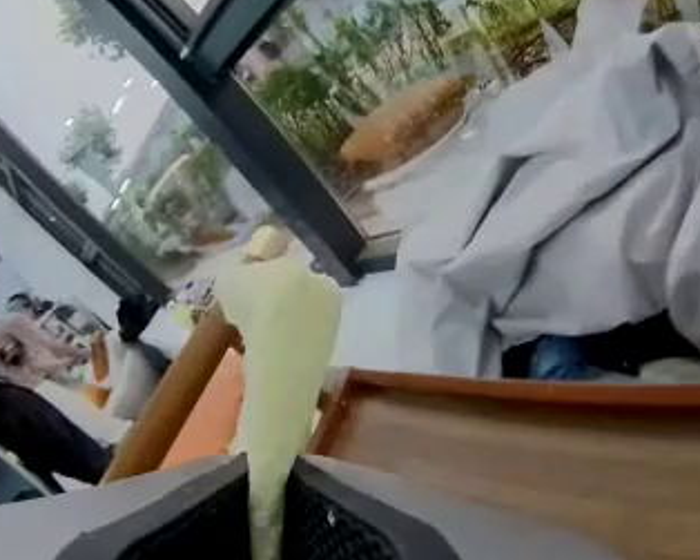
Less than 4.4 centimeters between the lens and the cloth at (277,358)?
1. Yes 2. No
2. No

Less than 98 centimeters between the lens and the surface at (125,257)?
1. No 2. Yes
1. No

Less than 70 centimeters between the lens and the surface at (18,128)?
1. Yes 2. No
2. No

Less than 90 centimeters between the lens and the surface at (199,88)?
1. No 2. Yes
2. Yes

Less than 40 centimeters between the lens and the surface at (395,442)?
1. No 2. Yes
2. Yes

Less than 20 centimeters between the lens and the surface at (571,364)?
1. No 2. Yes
1. No

